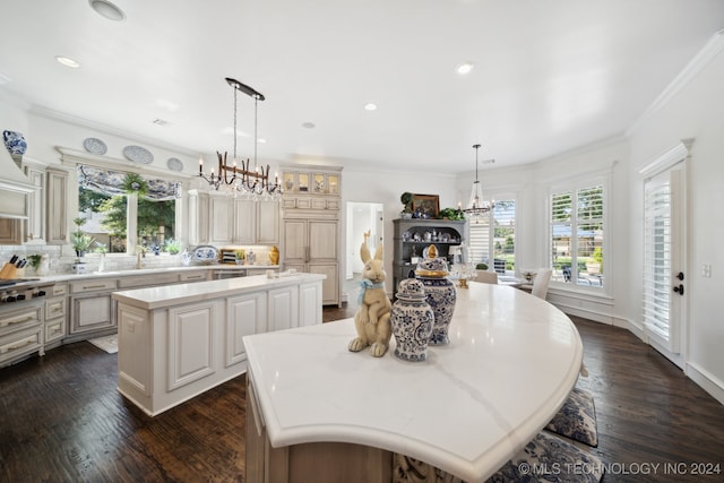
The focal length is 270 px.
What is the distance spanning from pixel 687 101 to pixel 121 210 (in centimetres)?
750

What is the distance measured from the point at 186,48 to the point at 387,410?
3.11 metres

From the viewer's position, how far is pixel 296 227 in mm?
5379

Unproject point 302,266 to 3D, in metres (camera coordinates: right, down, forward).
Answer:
(-1.18, 0.49, 5.41)

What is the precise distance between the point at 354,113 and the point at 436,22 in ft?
5.42

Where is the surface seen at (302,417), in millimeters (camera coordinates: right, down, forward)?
(-140, 416, 644)

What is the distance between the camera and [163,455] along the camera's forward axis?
1739 mm

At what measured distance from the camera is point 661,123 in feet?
10.7

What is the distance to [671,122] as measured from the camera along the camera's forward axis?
3.05m

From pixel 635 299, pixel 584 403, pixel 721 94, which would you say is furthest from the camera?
pixel 635 299

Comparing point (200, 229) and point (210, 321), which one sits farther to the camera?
point (200, 229)

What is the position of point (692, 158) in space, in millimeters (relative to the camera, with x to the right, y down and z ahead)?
(3263, -814, 2693)

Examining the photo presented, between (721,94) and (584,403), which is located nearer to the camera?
(584,403)

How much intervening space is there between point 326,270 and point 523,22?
454 cm

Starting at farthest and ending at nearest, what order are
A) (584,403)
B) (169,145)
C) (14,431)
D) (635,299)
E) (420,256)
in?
(420,256) → (169,145) → (635,299) → (14,431) → (584,403)

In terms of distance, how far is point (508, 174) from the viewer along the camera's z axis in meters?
5.92

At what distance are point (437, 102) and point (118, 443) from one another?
4.18 metres

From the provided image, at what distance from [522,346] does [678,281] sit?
3.20 meters

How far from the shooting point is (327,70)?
267cm

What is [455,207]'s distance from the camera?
21.6ft

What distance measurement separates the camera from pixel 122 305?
228cm

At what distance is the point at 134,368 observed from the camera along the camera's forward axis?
223cm

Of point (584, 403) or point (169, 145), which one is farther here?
point (169, 145)
